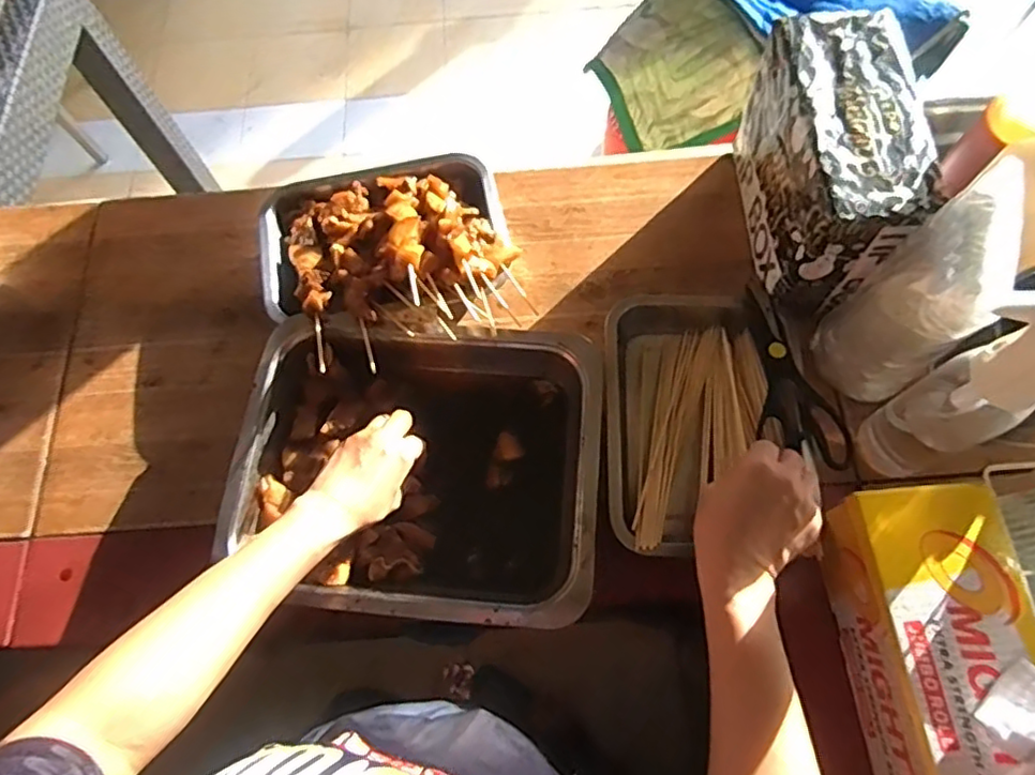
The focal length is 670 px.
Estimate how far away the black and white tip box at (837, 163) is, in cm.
65.0
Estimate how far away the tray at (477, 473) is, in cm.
64.7
